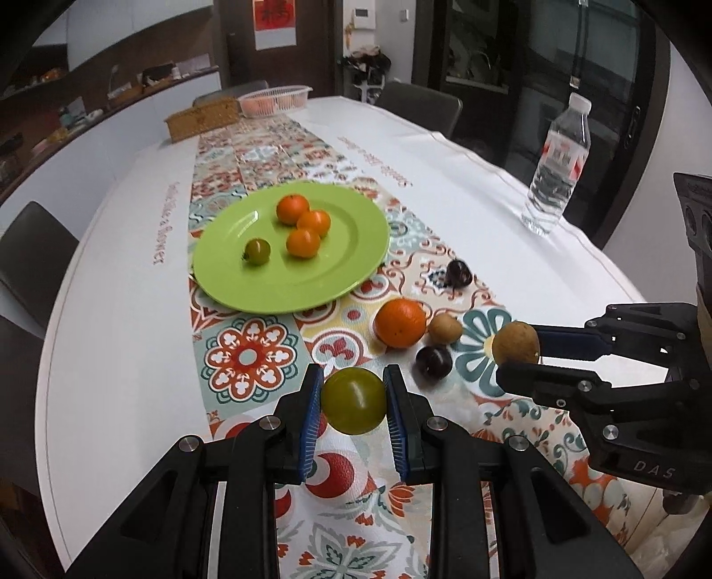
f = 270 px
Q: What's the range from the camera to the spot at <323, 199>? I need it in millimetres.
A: About 338 mm
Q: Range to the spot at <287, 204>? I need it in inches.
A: About 11.7 in
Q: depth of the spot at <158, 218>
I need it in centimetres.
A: About 36.0 cm
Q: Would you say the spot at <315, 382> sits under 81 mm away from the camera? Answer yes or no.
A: No
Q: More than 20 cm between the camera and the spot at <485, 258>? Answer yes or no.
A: Yes
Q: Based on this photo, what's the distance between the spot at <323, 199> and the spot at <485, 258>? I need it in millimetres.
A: About 215 mm
